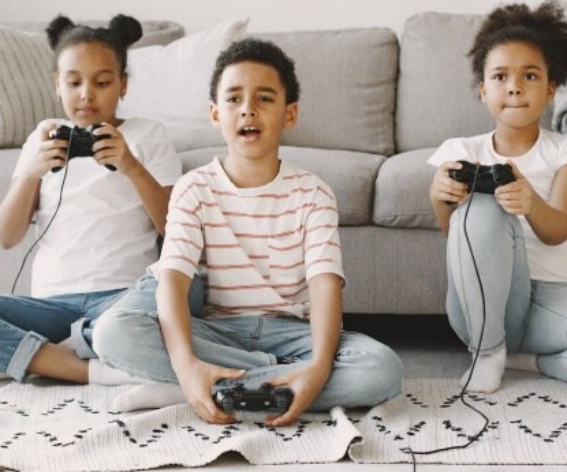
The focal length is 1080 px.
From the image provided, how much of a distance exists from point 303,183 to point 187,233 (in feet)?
0.82

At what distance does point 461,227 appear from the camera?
6.91ft

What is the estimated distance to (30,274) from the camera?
264 cm

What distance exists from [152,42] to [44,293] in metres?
1.18

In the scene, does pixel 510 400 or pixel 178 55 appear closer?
pixel 510 400

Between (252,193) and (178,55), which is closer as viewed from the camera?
(252,193)

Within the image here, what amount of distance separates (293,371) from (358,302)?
63 centimetres

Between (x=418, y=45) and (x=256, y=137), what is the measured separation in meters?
1.22

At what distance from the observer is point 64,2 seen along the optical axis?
3624 millimetres

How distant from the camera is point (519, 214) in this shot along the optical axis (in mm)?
2126

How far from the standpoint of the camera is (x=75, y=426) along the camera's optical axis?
1.90 meters

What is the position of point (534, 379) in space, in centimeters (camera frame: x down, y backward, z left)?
(29, -220, -51)

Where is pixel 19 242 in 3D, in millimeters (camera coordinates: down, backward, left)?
(14, -2487, 604)

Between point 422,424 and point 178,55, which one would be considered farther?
point 178,55

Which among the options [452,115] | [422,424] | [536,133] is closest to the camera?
[422,424]

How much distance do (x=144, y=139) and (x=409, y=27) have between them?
44.7 inches

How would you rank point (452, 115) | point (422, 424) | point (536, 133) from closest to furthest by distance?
point (422, 424)
point (536, 133)
point (452, 115)

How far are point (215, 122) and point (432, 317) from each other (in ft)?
2.60

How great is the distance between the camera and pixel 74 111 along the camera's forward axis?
2270 mm

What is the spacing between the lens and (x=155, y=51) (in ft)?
10.1

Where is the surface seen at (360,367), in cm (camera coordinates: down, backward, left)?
(23, -193, -14)

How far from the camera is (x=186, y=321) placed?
1957mm

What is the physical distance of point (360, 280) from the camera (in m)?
2.50
